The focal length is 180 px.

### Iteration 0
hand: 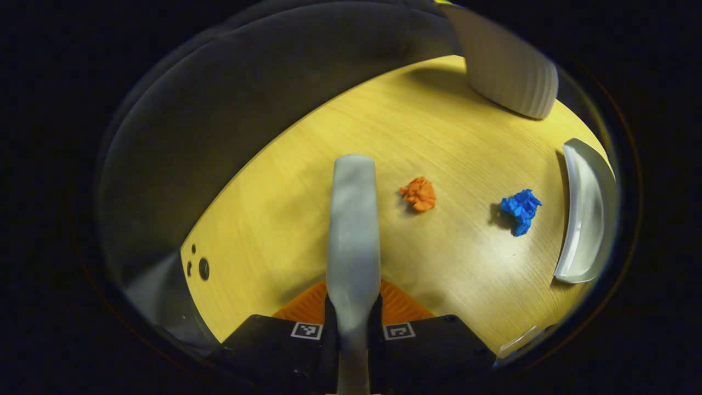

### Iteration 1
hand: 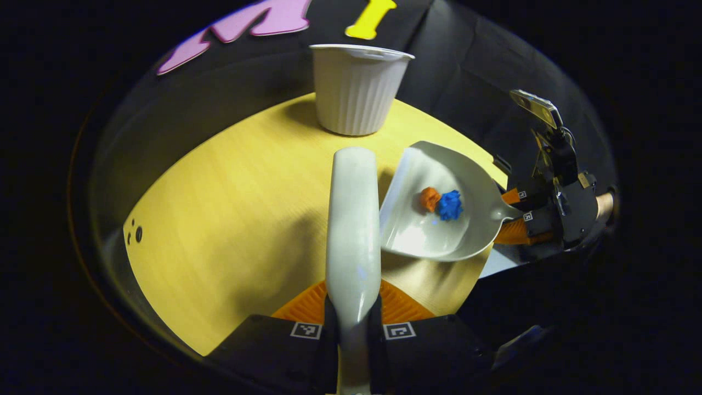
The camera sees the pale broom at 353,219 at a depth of 0.12 metres.
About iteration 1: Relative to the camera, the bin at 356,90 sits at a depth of 0.29 metres.
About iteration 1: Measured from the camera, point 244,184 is 0.33 metres away.

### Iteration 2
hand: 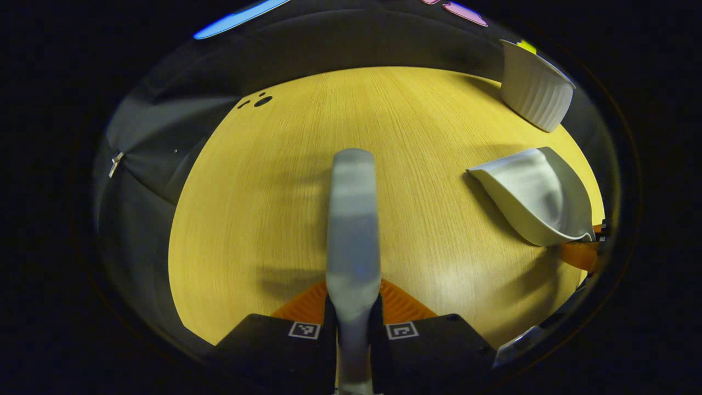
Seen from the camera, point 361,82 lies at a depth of 0.31 metres.
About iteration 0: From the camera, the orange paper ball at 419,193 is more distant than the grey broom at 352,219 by 0.02 metres.
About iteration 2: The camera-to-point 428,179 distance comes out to 0.19 metres.
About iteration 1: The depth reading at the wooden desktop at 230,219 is 0.29 metres.
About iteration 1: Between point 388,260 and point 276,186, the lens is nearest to point 388,260.
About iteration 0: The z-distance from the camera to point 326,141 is 0.24 metres.
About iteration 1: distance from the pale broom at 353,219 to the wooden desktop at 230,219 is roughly 0.30 metres
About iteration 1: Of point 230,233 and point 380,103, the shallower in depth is point 230,233.
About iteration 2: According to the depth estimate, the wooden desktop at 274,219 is 0.19 metres from the camera.
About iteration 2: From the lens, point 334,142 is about 0.23 metres away.
